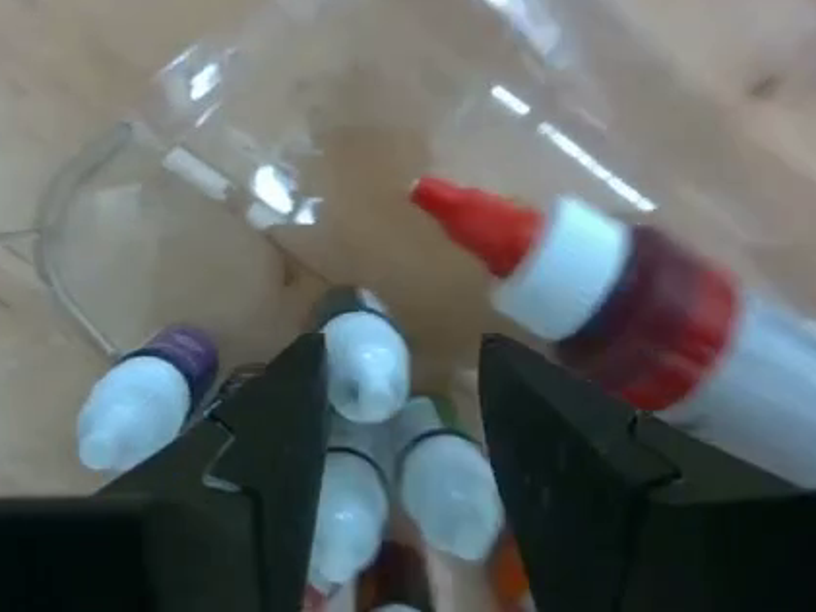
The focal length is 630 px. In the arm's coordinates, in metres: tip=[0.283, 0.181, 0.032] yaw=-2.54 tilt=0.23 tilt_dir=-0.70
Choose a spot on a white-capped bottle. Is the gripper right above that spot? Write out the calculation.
White-capped bottle: at (369, 353)
Spot straight below the gripper: (415, 347)
Gap right in the image ≈ -0.008 m
Gap up in the image ≈ 0.001 m
Image right, in the arm's axes = (cos(yaw), sin(yaw)) = (cos(-2.54), sin(-2.54)) = (-0.824, -0.566)
Image up, in the arm's axes = (-sin(yaw), cos(yaw)) = (0.566, -0.824)
Move = gap right × image right + gap up × image up = -0.008 × (-0.824, -0.566) + 0.001 × (0.566, -0.824) = (0.007, 0.004) m
New position = tip + move = (0.283, 0.181) + (0.007, 0.004) = (0.290, 0.185) m
Distance to move = √(0.007² + 0.004²) = 0.008 m
Lined up (within 0.02 m)? 0.008 < 0.02, so yes
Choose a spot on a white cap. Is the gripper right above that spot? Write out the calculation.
White cap: at (549, 295)
Spot straight below the gripper: (415, 347)
Gap right in the image ≈ 0.025 m
Gap up in the image ≈ 0.010 m
Image right, in the arm's axes = (cos(yaw), sin(yaw)) = (cos(-2.54), sin(-2.54)) = (-0.824, -0.566)
Image up, in the arm's axes = (-sin(yaw), cos(yaw)) = (0.566, -0.824)
Move = gap right × image right + gap up × image up = 0.025 × (-0.824, -0.566) + 0.010 × (0.566, -0.824) = (-0.015, -0.022) m
New position = tip + move = (0.283, 0.181) + (-0.015, -0.022) = (0.268, 0.159) m
Distance to move = √((-0.015)² + (-0.022)²) = 0.027 m
Lined up (within 0.02 m)? 0.027 ≥ 0.02, so no
